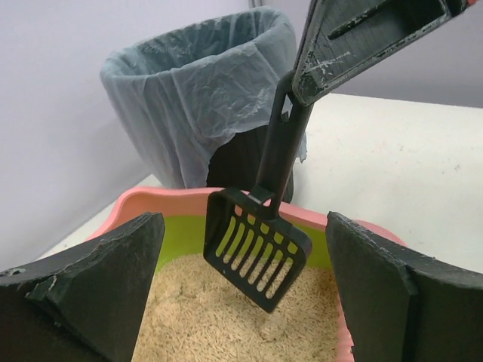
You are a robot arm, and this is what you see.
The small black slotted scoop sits 10.6 cm from the gripper's fingertips.
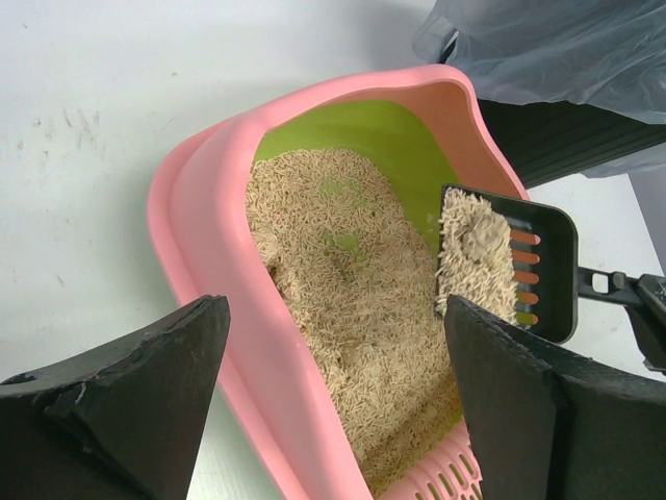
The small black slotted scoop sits 21.7 cm from the gripper's fingertips.
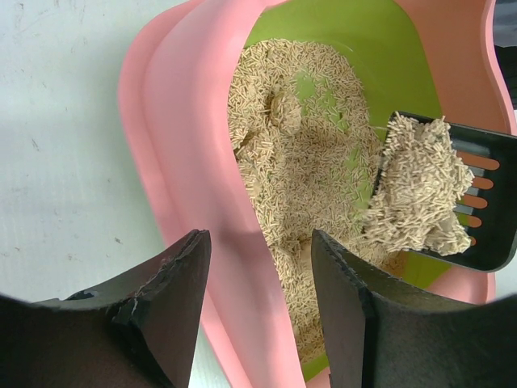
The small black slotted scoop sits 19.2 cm from the gripper's fingertips.
